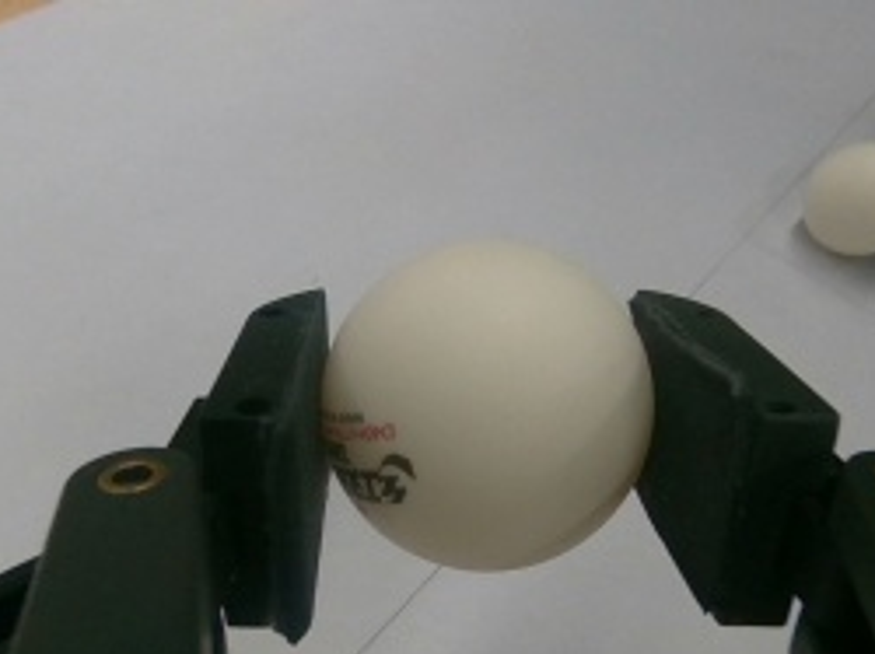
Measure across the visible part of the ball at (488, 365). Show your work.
Real span ≈ 4.5 cm
Edges: (488, 243), (488, 568)
Span in the image = 568 - 243 = 325 px
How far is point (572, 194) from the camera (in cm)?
29.7
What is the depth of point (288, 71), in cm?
32.4
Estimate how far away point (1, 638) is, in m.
0.07
